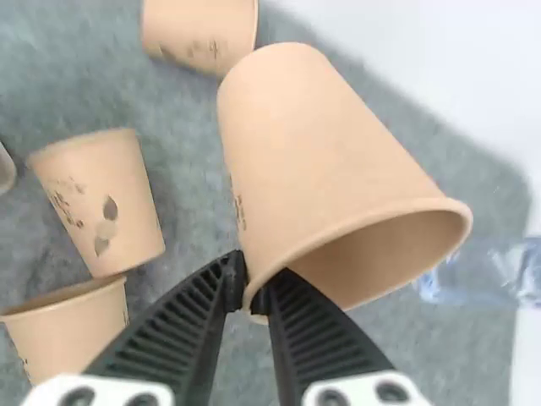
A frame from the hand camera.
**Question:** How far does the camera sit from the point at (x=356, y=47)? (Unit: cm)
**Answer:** 42 centimeters

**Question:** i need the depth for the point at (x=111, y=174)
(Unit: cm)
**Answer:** 25 centimeters

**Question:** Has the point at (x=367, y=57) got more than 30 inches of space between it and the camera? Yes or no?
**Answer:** No

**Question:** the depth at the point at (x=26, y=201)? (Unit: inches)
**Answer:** 11 inches

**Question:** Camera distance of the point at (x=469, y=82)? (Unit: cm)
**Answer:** 42 centimeters

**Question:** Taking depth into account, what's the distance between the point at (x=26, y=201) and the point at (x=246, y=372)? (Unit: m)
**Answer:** 0.22 meters

